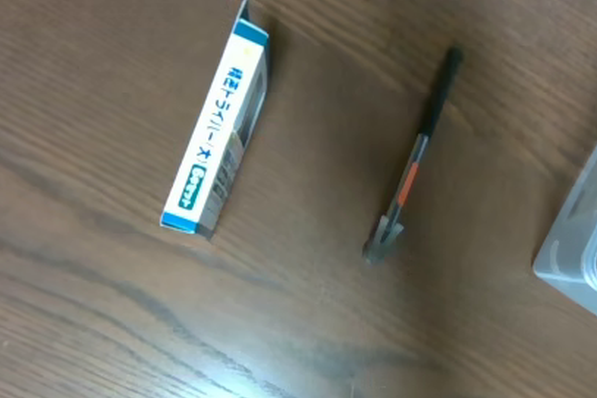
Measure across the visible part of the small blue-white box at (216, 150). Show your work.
True size ≈ 13.6 cm
Endpoints: (185, 233), (262, 28)
Apparent size = √((262 − 185)² + (233 − 28)²) = 219 px
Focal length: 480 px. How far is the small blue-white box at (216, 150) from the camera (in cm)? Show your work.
Depth = focal length × true size / apparent size = 480 × 13.6 / 219 = 29.8 cm
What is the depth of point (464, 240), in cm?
38.4
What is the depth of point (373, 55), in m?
0.38
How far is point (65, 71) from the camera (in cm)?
34.7
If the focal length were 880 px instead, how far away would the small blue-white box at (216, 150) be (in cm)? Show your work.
Depth = focal length × true size / apparent size = 880 × 13.6 / 219 = 54.6 cm
